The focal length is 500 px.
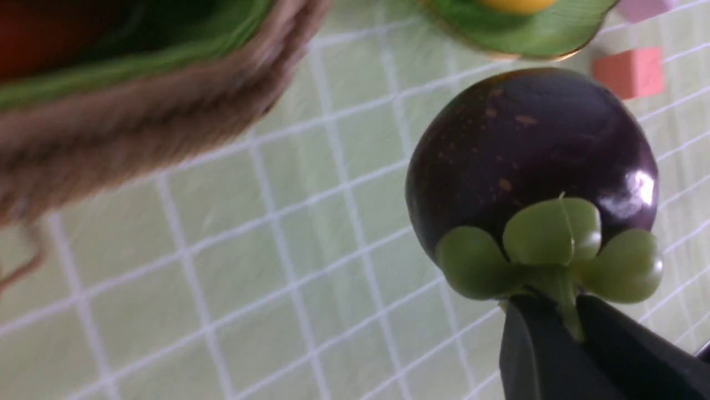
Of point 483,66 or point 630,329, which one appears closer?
point 630,329

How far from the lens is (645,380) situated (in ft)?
0.288

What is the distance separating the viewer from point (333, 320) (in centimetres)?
31.1

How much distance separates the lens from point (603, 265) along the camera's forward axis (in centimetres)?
10.7

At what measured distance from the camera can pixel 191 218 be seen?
267 millimetres

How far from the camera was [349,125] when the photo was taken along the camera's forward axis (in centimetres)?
32.3

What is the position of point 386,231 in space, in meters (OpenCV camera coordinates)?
(0.019, 0.017, 0.334)

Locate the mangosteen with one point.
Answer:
(530, 155)

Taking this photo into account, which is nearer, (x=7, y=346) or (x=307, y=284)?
(x=7, y=346)

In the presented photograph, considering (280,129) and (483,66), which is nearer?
(280,129)

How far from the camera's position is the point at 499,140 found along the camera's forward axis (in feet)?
0.365

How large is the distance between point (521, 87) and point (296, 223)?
20.1cm

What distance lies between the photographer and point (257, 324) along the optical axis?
0.934 ft

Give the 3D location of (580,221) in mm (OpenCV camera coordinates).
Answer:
(45, 3, 103)

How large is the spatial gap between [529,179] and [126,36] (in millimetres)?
200

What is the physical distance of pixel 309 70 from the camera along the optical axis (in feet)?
1.010

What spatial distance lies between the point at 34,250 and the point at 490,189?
0.712ft

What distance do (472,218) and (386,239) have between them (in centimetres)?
22.2
